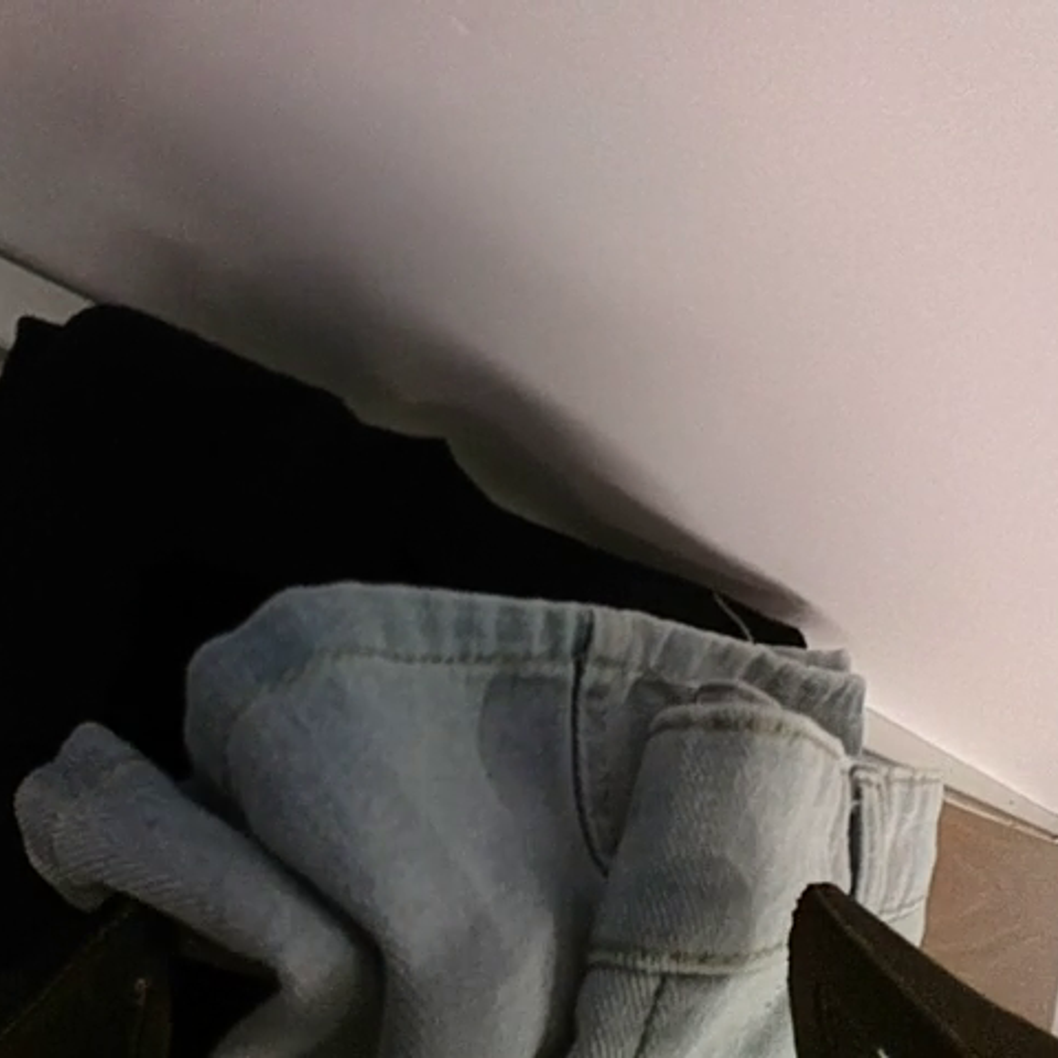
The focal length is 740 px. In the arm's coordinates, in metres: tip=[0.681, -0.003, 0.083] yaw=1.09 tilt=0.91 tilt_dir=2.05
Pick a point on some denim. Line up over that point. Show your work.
Denim: pixel (492, 825)
Spot straight below the gripper: (482, 935)
Gap right in the image ≈ 0.004 m
Gap up in the image ≈ 0.016 m
Image right, in the arm's axes = (cos(yaw), sin(yaw)) = (cos(1.09), sin(1.09)) = (0.462, 0.887)
Image up, in the arm's axes = (-sin(yaw), cos(yaw)) = (-0.887, 0.462)
Move = gap right · image right + gap up · image up = 0.004 · (0.462, 0.887) + 0.016 · (-0.887, 0.462) = (-0.012, 0.011) m
Goal = tip + move = (0.681, -0.003) + (-0.012, 0.011) = (0.669, 0.008) m
Length of the move = √((-0.012)² + 0.011²) = 0.016 m
Lined up before the move (within 0.02 m)? 0.016 < 0.02, so yes
